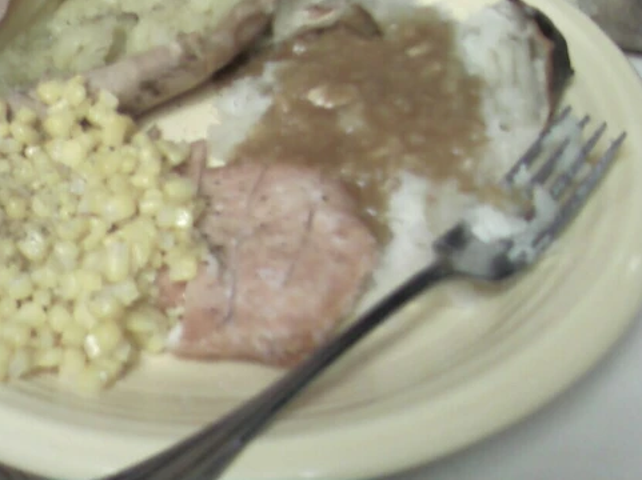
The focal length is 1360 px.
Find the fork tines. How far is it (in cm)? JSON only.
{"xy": [563, 166], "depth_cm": 39.8}
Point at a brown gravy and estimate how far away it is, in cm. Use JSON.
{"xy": [373, 107], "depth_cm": 43.0}
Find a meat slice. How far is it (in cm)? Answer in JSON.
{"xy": [272, 263], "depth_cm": 39.0}
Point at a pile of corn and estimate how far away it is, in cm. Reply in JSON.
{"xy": [47, 238], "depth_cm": 39.7}
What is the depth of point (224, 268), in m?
0.39
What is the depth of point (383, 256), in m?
0.40
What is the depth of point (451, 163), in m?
0.41
